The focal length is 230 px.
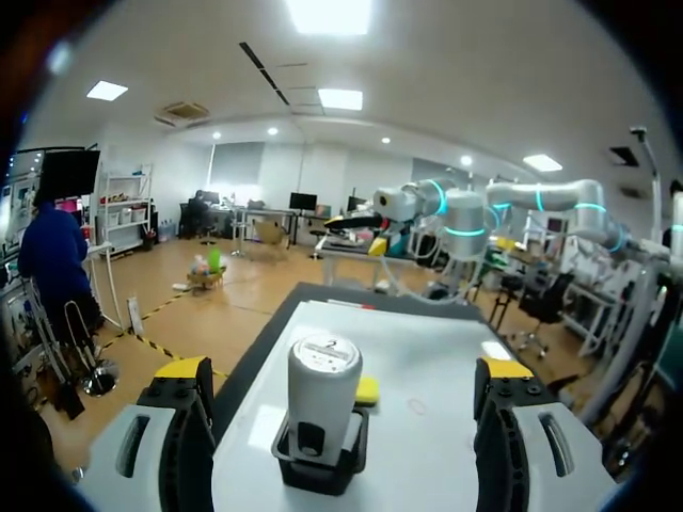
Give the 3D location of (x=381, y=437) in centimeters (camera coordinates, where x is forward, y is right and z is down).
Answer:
(24.5, 4.8, 24.4)

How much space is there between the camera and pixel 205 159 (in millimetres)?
4406

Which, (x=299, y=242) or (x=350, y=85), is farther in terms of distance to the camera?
(x=299, y=242)

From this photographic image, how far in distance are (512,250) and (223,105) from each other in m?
5.889

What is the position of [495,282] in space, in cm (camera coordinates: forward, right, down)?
(343.1, 266.9, 32.4)

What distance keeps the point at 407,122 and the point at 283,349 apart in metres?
3.919

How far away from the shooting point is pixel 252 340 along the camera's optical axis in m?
1.596

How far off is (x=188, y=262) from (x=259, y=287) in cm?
149.4

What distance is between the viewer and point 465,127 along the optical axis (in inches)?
106.99

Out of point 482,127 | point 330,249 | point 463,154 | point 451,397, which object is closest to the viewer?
point 451,397

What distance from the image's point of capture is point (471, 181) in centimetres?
441.2

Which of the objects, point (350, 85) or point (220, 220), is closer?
point (350, 85)

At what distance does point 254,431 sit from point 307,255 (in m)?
4.300

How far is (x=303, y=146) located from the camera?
461.4 cm

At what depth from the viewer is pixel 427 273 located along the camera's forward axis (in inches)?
160.47

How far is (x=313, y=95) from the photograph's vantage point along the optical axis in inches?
100.63

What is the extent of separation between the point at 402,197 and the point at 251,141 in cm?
542.8

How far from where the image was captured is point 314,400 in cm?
12.2

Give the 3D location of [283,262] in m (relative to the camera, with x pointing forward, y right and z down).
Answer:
(3.718, -1.078, -0.020)

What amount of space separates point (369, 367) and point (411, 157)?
5.310 meters

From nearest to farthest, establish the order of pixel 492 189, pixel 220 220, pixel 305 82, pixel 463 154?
pixel 492 189 < pixel 305 82 < pixel 463 154 < pixel 220 220

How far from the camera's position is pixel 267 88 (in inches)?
88.20

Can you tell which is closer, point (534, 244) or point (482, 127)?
point (482, 127)
